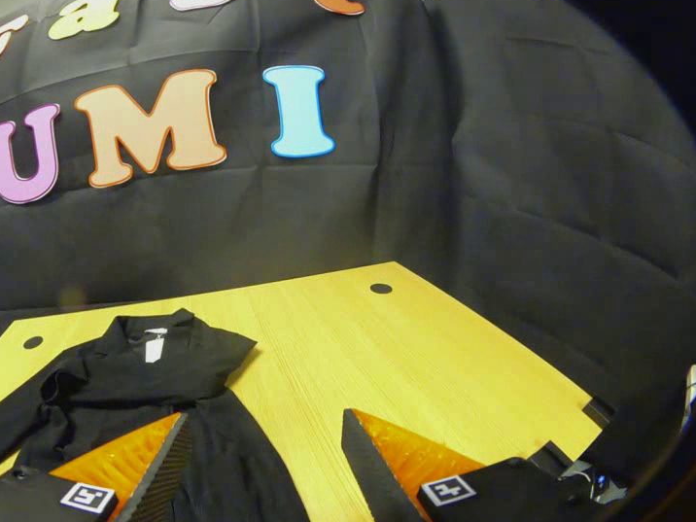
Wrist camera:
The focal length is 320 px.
What's the spatial distance between the spot at pixel (66, 341) and the jacket located at (224, 497)? Answer in meters.

0.495

How much deeper does the spot at pixel (170, 140) sit in the image than the jacket located at (224, 497)? Answer in meters.

0.432

What distance is the spot at pixel (295, 348) from the camera at? Answer in meters.

0.498

For this image, is the spot at pixel (222, 191) less than 0.31 metres away from the camera? Return a boolean.

False

Can you tell how far the spot at pixel (366, 250) is from the camera? Answer in meters.

0.899

what is the distance from camera to the spot at pixel (224, 187) minus the distance to the spot at pixel (66, 341)
Answer in meters.

0.300

Checking: how far is the spot at pixel (41, 413) from my camera right now? Answer in meters.

0.228

